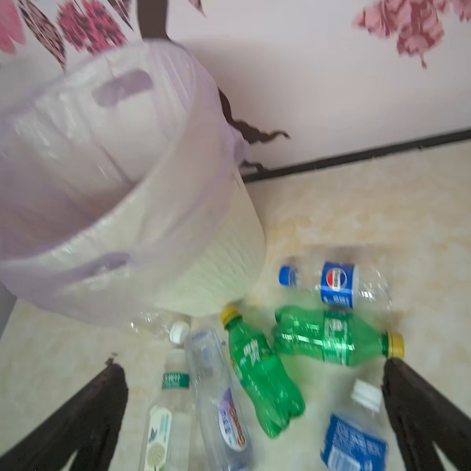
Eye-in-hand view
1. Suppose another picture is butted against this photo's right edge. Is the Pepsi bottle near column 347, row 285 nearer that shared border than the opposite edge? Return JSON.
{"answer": "yes"}
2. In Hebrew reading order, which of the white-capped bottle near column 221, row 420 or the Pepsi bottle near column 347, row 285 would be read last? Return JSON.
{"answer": "the white-capped bottle"}
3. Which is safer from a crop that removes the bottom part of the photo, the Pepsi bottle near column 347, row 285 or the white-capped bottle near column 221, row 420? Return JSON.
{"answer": "the Pepsi bottle"}
